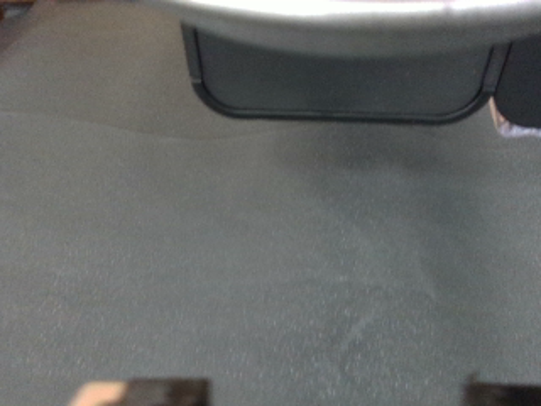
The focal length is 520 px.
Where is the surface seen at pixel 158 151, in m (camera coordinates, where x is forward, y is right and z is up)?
(0.365, -0.086, 0.036)

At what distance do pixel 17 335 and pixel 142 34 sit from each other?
302 mm

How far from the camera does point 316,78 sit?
0.673ft

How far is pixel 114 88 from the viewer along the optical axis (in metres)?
0.414

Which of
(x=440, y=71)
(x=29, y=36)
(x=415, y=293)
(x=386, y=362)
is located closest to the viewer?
(x=440, y=71)

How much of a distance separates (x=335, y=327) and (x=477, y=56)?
138 millimetres

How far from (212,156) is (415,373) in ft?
0.643

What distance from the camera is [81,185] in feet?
1.106

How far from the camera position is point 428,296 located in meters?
0.268

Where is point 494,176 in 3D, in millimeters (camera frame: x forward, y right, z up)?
(336, 139, 16)

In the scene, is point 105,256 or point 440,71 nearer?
point 440,71

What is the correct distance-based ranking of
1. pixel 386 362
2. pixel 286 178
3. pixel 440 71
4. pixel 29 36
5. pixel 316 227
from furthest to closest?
pixel 29 36
pixel 286 178
pixel 316 227
pixel 386 362
pixel 440 71

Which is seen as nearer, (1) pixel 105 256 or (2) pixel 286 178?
(1) pixel 105 256

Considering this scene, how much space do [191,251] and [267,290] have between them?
0.056 metres

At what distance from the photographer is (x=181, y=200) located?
33.1 cm

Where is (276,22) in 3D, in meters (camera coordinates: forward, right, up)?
(0.054, 0.000, 0.019)

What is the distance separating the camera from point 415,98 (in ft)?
0.681

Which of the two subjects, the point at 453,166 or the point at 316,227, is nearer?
the point at 316,227

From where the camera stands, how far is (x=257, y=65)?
0.203 m

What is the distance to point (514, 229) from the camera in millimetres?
306

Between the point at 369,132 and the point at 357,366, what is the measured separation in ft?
0.573

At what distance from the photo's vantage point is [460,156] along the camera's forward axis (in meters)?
0.347

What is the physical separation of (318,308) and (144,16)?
0.362 metres
